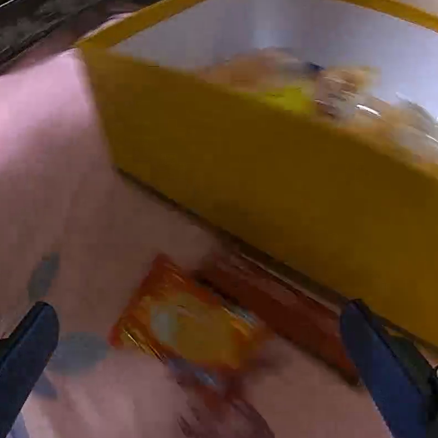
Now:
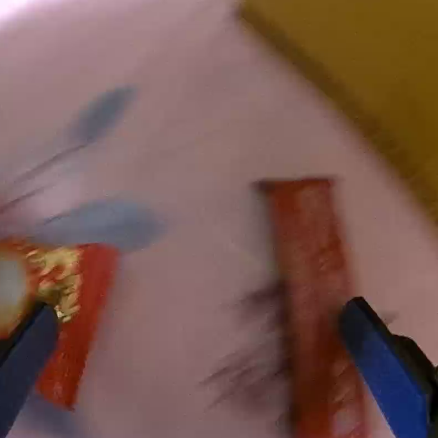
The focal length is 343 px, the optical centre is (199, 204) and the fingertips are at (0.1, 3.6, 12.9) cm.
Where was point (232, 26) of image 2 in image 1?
[118, 180]
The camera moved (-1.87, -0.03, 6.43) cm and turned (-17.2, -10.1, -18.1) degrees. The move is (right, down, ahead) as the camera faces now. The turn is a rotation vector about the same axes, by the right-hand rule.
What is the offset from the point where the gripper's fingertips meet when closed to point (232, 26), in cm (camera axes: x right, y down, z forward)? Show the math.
In image 1: (118, 180)
Lens distortion: too large to triangulate
Depth by eye ≈ 17.8 cm
Right of the camera ≈ 1.9 cm
Down from the camera ≈ -10.3 cm
From the fingertips = (right, down, depth) − fingertips = (1.9, -10.3, 17.8) − (0.1, 3.6, 12.9) = (1.8, -13.9, 4.9) cm
Would closing now pinch that exact spot? no
